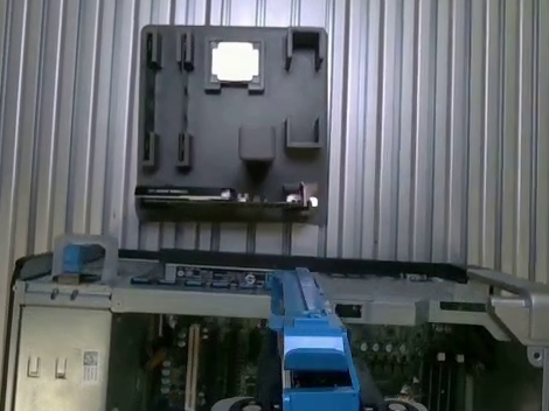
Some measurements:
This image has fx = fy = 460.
Seen from the camera, the surface at (514, 113) lies at a depth of 20.4 in.
The camera depth at the surface at (492, 171) is 20.2 in.
Between the surface at (414, 288) and the surface at (1, 301), the more distant from the lens is the surface at (1, 301).
From where the picture was taken, the surface at (291, 21) is about 20.2 in away.
The surface at (35, 353) appears at a camera distance of 13.1 in.
Measured from the camera, the surface at (6, 47) is 19.8 in away.
